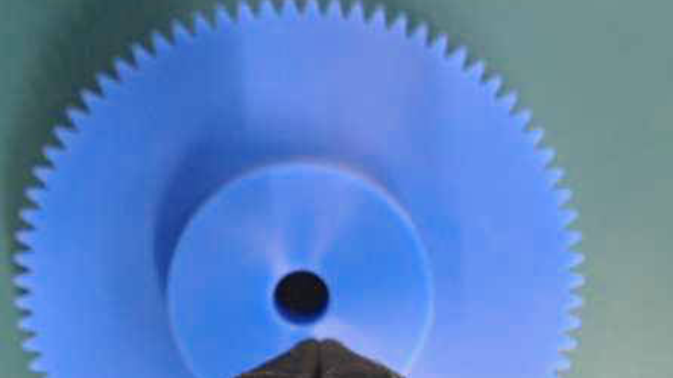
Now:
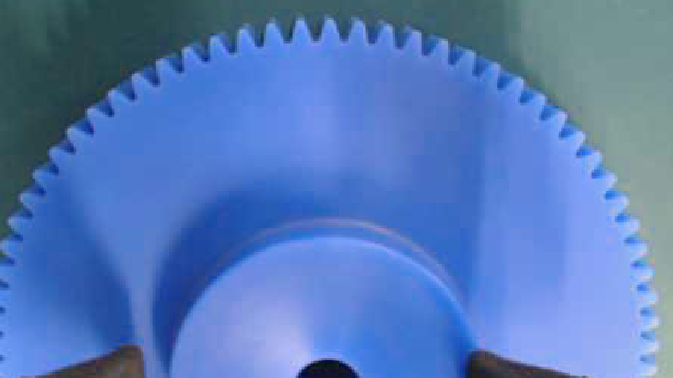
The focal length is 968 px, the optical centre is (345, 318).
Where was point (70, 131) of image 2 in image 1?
[86, 87]
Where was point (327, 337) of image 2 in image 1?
[293, 243]
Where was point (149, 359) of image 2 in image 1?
[148, 273]
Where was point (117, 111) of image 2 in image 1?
[122, 78]
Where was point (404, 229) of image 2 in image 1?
[354, 160]
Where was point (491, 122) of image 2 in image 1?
[419, 71]
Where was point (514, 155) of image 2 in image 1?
[439, 98]
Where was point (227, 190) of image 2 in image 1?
[210, 131]
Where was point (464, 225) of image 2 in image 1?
[402, 155]
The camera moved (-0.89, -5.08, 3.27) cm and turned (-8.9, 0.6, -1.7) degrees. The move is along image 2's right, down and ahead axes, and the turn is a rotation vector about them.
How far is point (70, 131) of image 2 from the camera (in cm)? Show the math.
Same point in image 1: (86, 87)
Lens distortion: small
Without the rotation = (86, 87) rotated by (8.9, -0.6, 1.7) degrees = (71, -89)
Disparity in y = -89 − 131 = -220 px
Pixels from centre = -89 − 318 = -407 px
Depth = (focal length × move down − pixels from centre × move ahead) / disparity = (968 × (-5.08) − (-407) × 3.27) / (-220) = (-4917.44 − (-1330.89)) / (-220) = -3586.55 / (-220) = 16.3 cm
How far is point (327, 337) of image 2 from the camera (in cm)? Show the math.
Same point in image 1: (293, 243)
Lens distortion: small
Without the rotation = (293, 243) rotated by (8.9, -0.6, 1.7) degrees = (286, 87)
Disparity in y = 87 − 337 = -250 px
Pixels from centre = 87 − 318 = -231 px
Depth = (focal length × move down − pixels from centre × move ahead) / disparity = (968 × (-5.08) − (-231) × 3.27) / (-250) = (-4917.44 − (-755.37)) / (-250) = -4162.07 / (-250) = 16.6 cm
